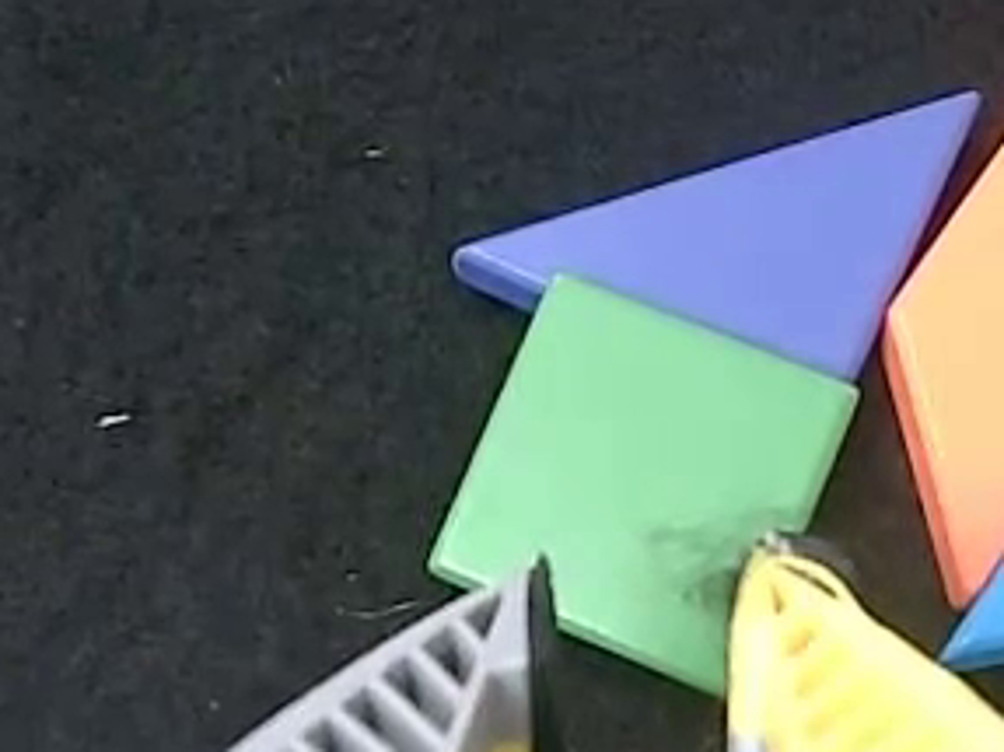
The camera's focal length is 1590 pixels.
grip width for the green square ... 0.03 m
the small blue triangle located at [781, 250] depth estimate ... 0.18 m
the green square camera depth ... 0.16 m
